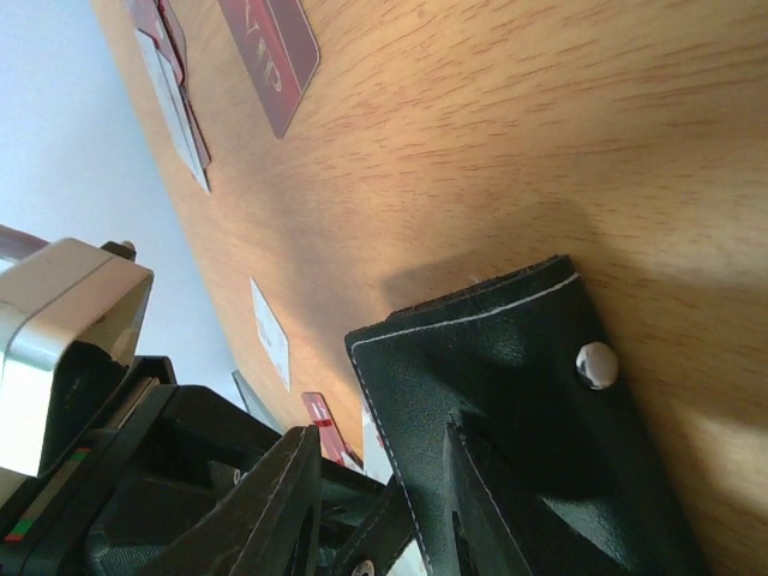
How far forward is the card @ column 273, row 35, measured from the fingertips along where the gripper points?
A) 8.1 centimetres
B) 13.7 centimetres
A
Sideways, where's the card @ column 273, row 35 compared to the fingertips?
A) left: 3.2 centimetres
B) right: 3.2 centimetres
A
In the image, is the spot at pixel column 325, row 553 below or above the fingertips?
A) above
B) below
B
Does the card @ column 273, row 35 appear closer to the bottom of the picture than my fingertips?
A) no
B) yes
A
